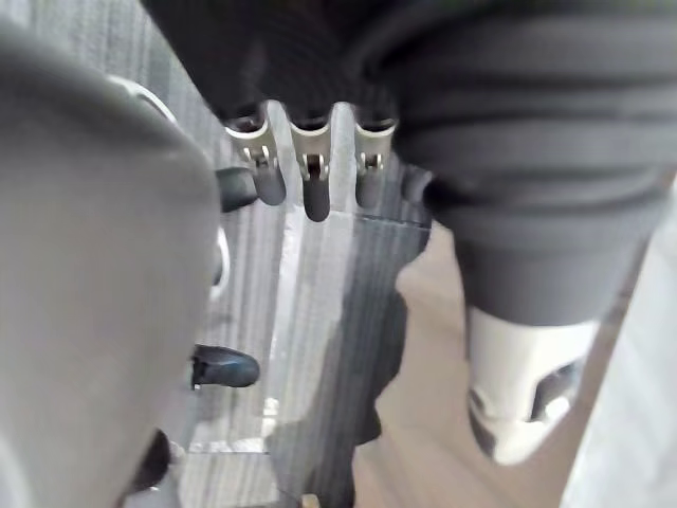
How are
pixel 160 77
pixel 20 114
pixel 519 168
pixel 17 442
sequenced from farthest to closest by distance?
pixel 160 77 > pixel 20 114 > pixel 17 442 > pixel 519 168

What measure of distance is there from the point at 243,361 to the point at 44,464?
1.905ft

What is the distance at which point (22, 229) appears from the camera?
0.09 metres

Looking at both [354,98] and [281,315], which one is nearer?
[354,98]

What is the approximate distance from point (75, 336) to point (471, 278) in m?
0.13

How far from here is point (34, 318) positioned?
96mm

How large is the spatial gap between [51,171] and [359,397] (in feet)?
2.39

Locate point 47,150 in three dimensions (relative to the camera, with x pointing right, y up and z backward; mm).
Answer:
(-92, 34, -97)

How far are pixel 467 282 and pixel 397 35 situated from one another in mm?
47

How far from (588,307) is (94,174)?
151 millimetres

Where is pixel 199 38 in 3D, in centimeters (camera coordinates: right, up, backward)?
(-2.9, 4.3, -6.2)

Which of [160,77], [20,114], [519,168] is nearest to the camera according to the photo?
[519,168]

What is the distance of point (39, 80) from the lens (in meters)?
0.10

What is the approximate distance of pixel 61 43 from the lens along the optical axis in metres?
0.51

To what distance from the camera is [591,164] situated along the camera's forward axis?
0.04m

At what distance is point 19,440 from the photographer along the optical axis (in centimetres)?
6.9

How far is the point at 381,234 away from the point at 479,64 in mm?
663

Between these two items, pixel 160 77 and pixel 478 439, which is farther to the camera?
pixel 160 77

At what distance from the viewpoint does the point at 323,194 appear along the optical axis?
16.9 centimetres

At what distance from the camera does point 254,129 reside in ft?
0.37

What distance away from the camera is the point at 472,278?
0.07m

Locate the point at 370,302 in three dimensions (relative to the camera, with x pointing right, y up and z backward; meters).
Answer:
(0.052, -0.086, -0.710)

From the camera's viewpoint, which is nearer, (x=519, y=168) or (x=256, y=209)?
(x=519, y=168)
